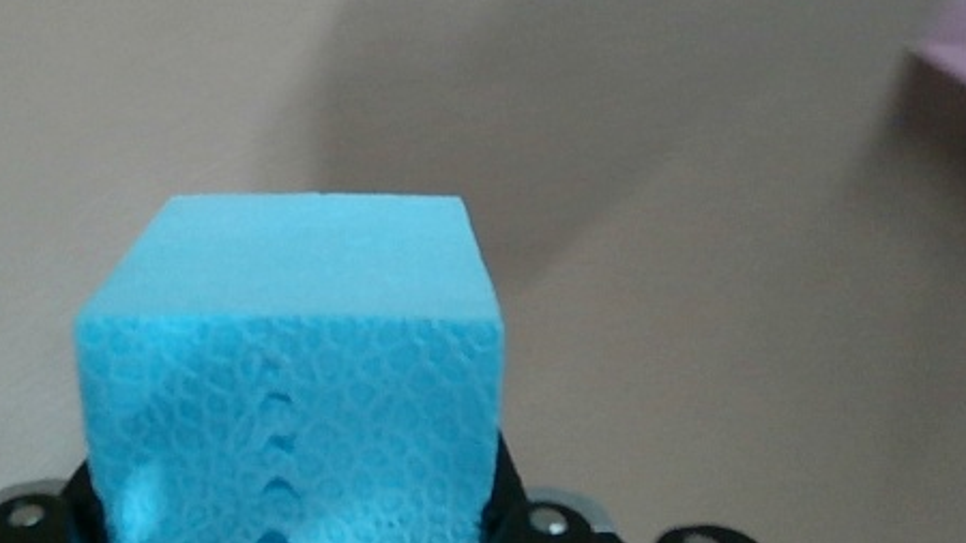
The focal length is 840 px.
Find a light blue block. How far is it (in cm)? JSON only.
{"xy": [290, 353], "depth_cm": 11.5}
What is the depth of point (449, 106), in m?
0.217
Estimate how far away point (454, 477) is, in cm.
11.8
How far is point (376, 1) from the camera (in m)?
0.215
